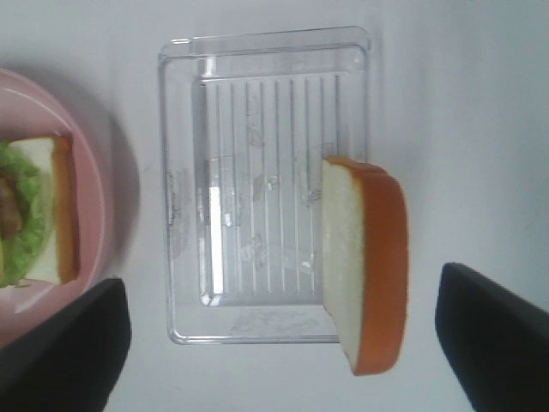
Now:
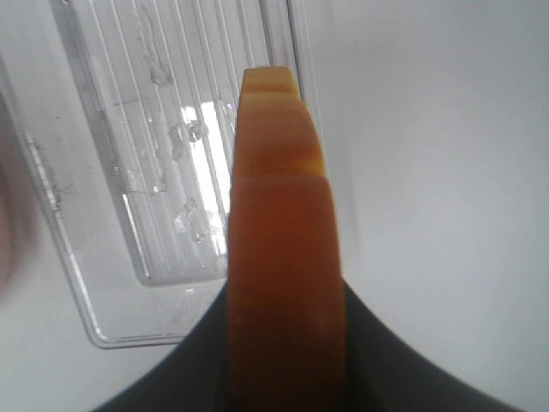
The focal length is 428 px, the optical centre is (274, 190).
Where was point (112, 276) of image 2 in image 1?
[181, 291]
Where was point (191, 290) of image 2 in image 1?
[243, 311]
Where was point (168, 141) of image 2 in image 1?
[251, 187]
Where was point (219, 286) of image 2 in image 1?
[269, 309]
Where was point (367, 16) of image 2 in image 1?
[407, 122]
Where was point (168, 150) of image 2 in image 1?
[249, 194]
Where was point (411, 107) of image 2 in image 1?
[433, 187]
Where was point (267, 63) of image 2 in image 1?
[334, 143]
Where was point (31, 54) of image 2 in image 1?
[165, 113]
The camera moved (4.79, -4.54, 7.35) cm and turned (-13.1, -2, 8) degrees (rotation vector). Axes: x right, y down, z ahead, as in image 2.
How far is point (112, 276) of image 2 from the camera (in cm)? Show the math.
In image 1: (181, 291)
Lens distortion: small
With the camera's turn undone = (181, 291) rotated by (13.1, 2, -8) degrees = (207, 202)
Shift in x = 207 - 112 = 95 px
Pixels from centre = 207 - 274 = -67 px
Depth = (focal length · move right - pixels from centre · move ahead) / shift = (428 · 4.79 - (-67) · 7.35) / 95 = (2050.12 - (-492.45)) / 95 = 2542.57 / 95 = 26.8 cm
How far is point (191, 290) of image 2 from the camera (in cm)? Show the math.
In image 1: (243, 311)
Lens distortion: small
With the camera's turn undone = (243, 311) rotated by (13.1, 2, -8) degrees = (269, 212)
Shift in x = 269 - 191 = 78 px
Pixels from centre = 269 - 274 = -5 px
Depth = (focal length · move right - pixels from centre · move ahead) / shift = (428 · 4.79 - (-5) · 7.35) / 78 = (2050.12 - (-36.75)) / 78 = 2086.87 / 78 = 26.8 cm
